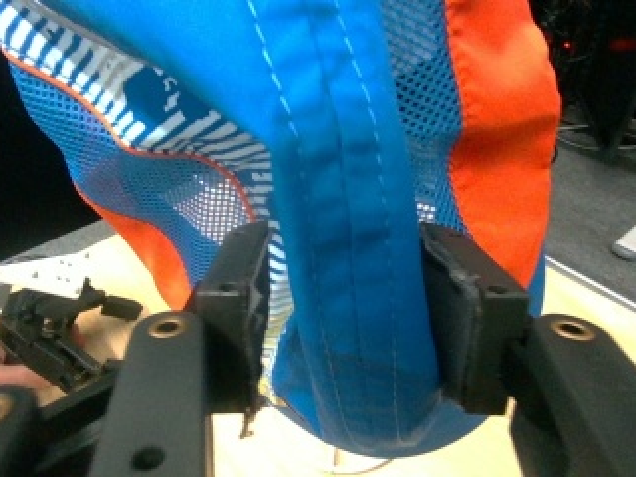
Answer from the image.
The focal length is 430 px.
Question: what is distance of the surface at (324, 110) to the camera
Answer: 2.8 inches

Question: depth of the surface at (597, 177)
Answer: 66.5 inches

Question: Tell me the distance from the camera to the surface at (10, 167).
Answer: 44.0 inches

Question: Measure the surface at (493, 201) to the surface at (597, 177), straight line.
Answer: 74.3 inches

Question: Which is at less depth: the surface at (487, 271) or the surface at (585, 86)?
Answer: the surface at (487, 271)

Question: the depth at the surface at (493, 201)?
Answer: 4.6 inches

